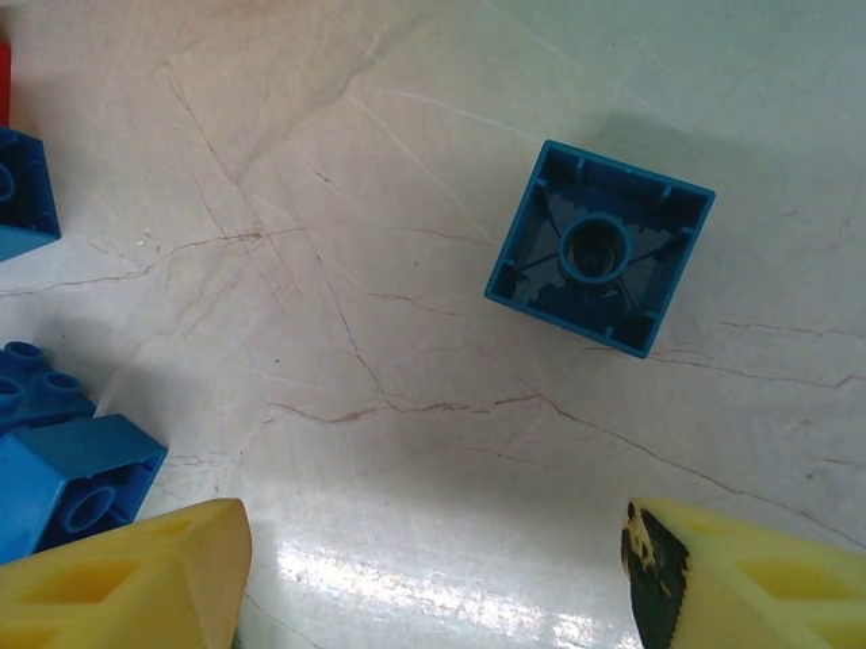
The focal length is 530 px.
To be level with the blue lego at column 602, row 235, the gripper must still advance 3.2 cm.
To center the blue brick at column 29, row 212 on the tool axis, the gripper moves 11.7 cm left and 3.5 cm up.
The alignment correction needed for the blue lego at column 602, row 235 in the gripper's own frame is 3.2 cm right and 4.3 cm up.
